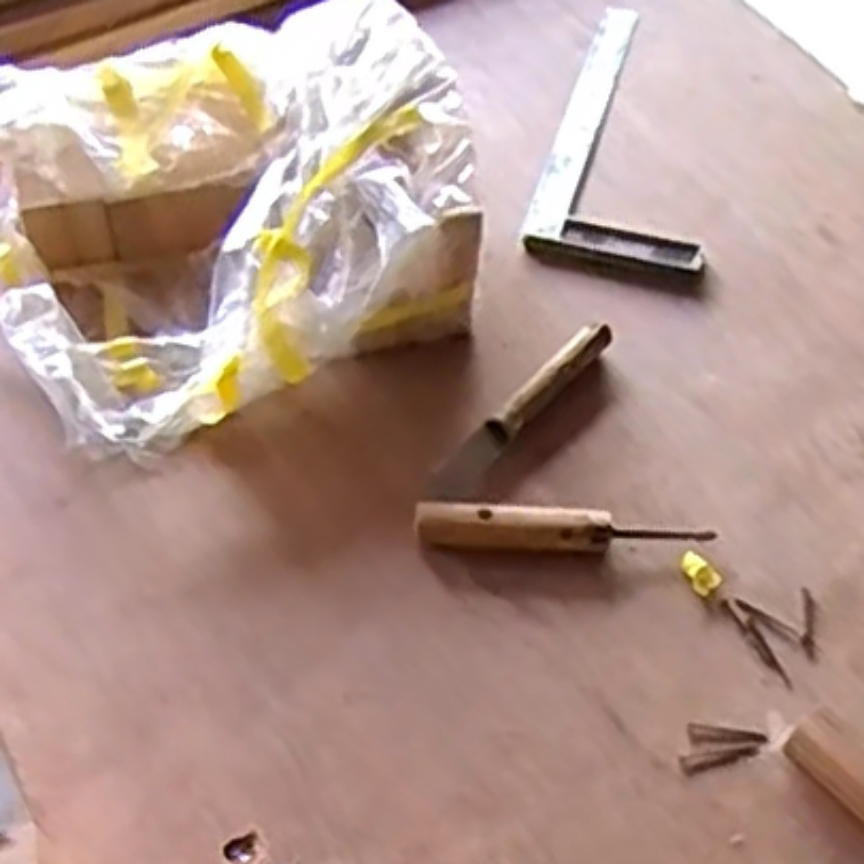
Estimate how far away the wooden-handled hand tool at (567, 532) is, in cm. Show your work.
Edge pixels: (414, 526), (718, 535)
True size across the view ~ 19.1 cm
Size in pixels = sqrt((718 - 414)**2 + (535 - 526)**2) = 304 px
Focal length ~ 1200 px
Distance = focal length * true size / size in pixels = 1200 * 19.1 / 304 = 75.4 cm
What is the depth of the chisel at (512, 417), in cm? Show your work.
Edge pixels: (596, 324), (447, 502)
True size across the view ~ 15.5 cm
Size in pixels = sqrt((596 - 447)**2 + (502 - 324)**2) = 232 px
Distance = focal length * true size / size in pixels = 1200 * 15.5 / 232 = 80.2 cm
